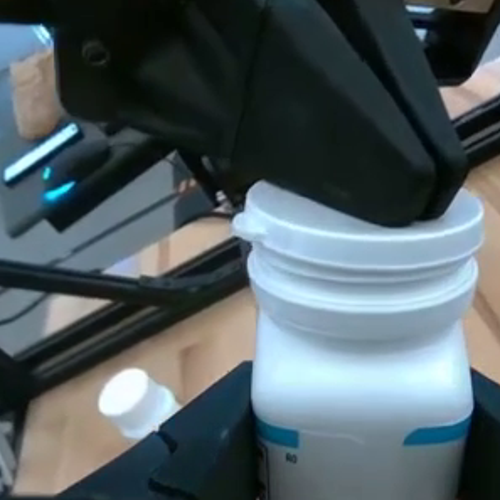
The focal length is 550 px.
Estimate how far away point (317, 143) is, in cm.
8.6
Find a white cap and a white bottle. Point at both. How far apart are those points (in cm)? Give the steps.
White cap: pixel (135, 403), depth ≈ 42.0 cm
White bottle: pixel (364, 285), depth ≈ 7.6 cm
Gap across the image ≈ 16.4 cm
Depth gap = 42.0 − 7.6 = 34.4 cm
Total distance = √(gap across the image² + depth gap²) = √(16.4² + 34.4²) = 38.1 cm
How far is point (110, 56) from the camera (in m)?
0.10
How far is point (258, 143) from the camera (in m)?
0.10
